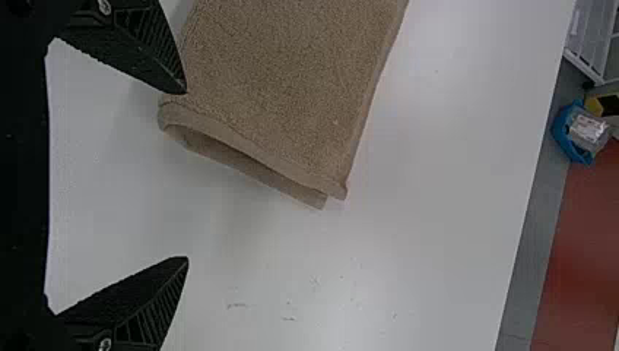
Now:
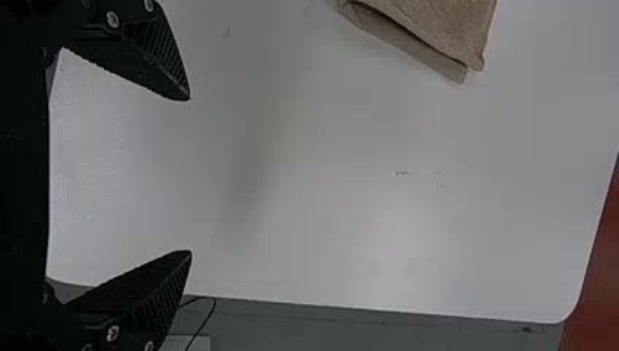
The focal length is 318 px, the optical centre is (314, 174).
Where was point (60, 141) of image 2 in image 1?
out of view
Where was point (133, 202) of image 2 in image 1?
out of view
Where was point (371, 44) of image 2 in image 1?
[205, 165]
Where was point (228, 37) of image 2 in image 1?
out of view
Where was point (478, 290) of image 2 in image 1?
out of view
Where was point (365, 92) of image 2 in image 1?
[193, 219]
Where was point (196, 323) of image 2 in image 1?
out of view
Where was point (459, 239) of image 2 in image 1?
out of view
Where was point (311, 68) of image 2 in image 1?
[120, 190]
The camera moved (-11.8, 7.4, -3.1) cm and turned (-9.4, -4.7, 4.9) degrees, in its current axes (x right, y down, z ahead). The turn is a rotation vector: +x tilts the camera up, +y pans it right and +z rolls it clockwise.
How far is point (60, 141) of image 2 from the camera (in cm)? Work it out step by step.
Match in image 1: out of view, so can't triangulate
Estimated depth ≈ 21.7 cm
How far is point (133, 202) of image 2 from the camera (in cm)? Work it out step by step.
Match in image 1: out of view, so can't triangulate
Estimated depth ≈ 23.5 cm
